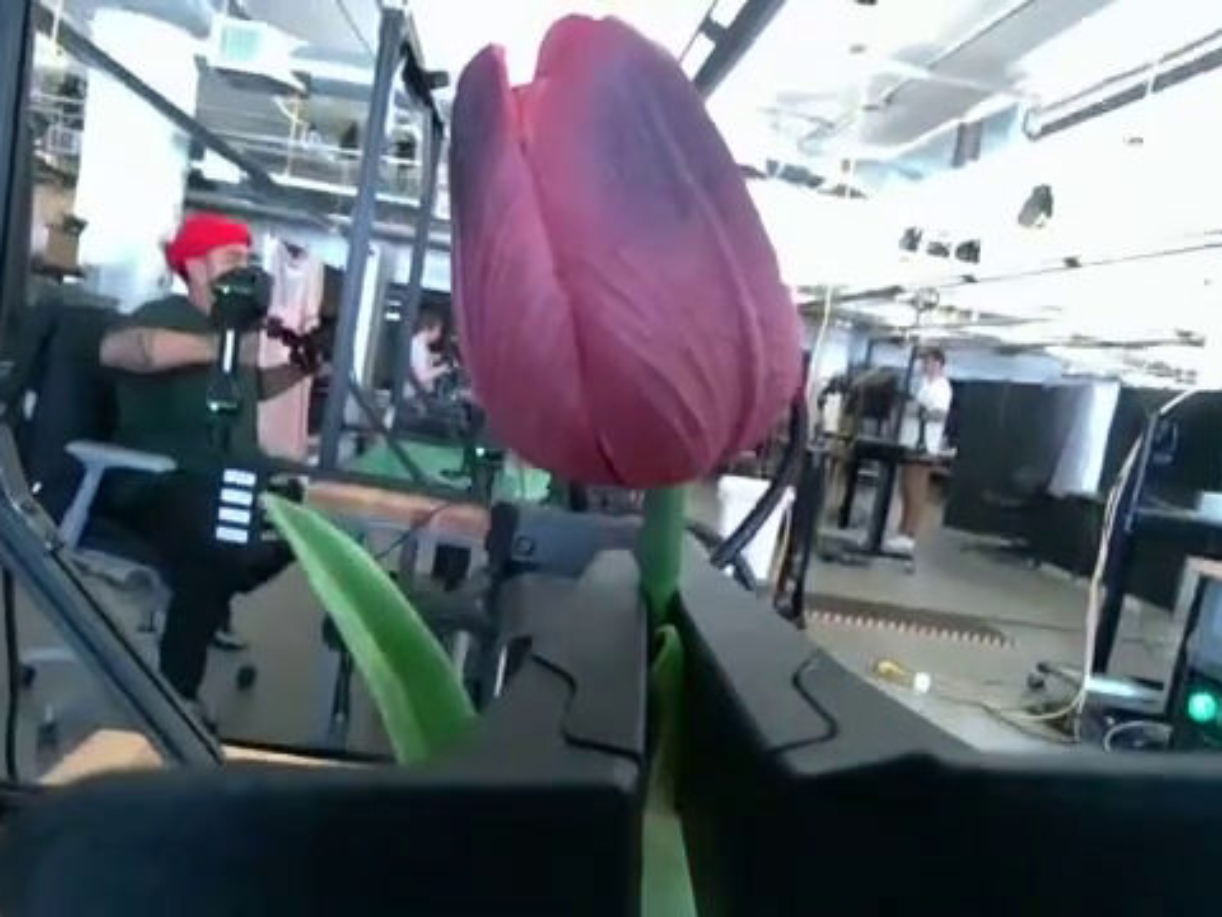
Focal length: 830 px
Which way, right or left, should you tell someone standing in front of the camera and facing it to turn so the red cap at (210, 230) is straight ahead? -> right
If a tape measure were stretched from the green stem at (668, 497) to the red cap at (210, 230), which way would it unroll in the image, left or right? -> left
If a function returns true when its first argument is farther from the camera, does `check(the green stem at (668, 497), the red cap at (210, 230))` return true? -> no
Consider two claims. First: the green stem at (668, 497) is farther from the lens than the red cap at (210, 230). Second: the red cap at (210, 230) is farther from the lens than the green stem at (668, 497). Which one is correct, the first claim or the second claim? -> the second claim
